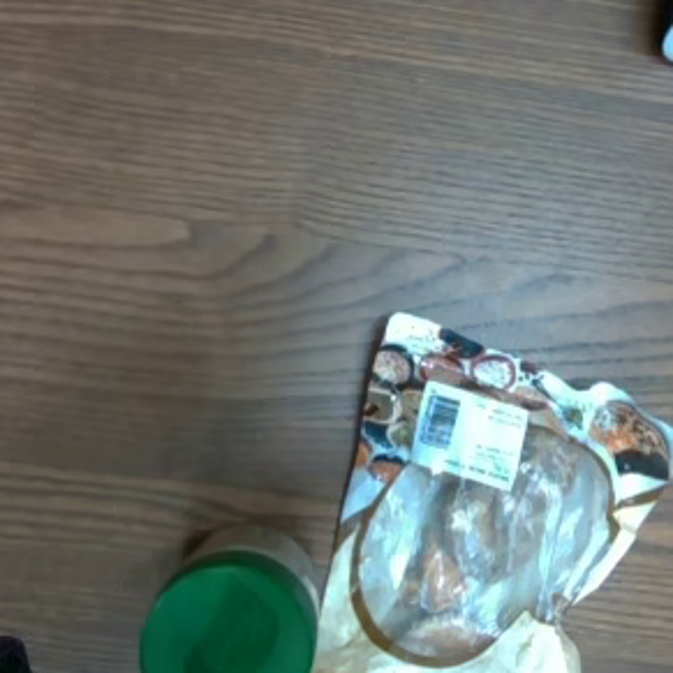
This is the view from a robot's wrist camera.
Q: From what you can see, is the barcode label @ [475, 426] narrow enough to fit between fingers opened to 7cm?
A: yes
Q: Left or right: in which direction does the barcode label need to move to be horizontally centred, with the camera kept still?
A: left
